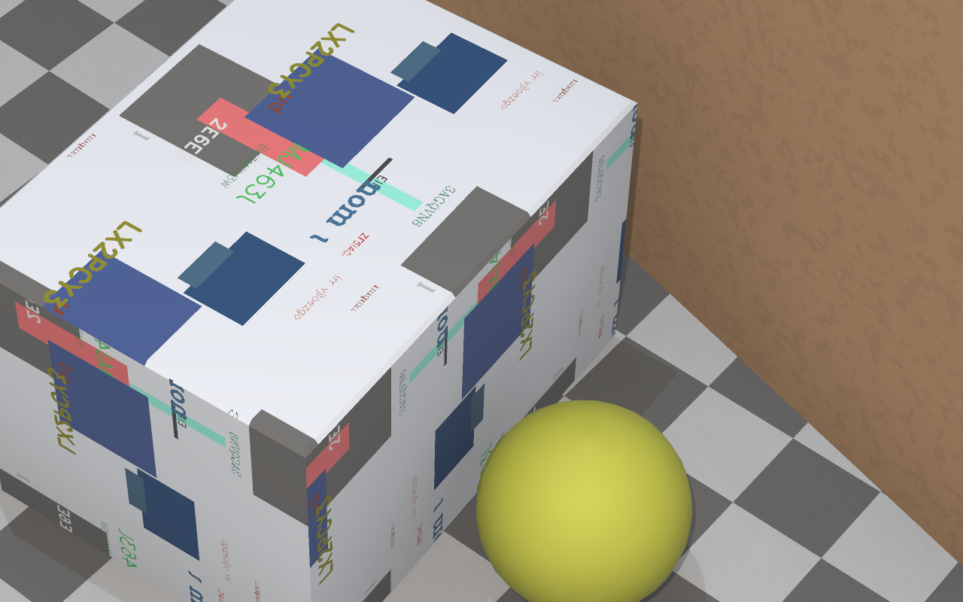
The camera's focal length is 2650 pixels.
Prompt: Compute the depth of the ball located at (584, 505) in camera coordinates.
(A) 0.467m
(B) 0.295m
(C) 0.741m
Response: A

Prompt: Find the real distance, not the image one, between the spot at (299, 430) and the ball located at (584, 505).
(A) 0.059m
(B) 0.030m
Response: A

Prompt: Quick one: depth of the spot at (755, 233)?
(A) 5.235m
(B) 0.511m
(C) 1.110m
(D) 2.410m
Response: B

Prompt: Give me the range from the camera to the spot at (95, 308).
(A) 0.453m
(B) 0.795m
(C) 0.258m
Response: A

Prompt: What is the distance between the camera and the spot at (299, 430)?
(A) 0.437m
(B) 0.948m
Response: A

